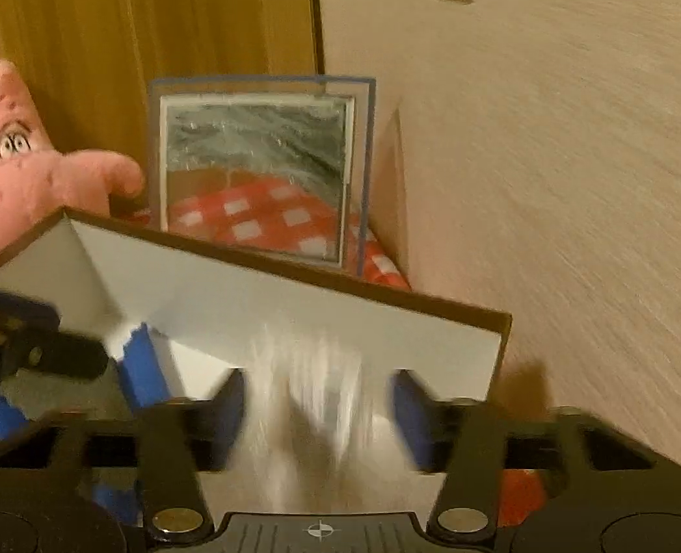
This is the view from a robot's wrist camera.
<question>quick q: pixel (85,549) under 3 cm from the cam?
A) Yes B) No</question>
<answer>B) No</answer>
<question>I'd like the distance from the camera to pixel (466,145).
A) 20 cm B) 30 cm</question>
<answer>B) 30 cm</answer>
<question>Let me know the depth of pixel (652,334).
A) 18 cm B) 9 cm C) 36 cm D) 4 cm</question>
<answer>A) 18 cm</answer>
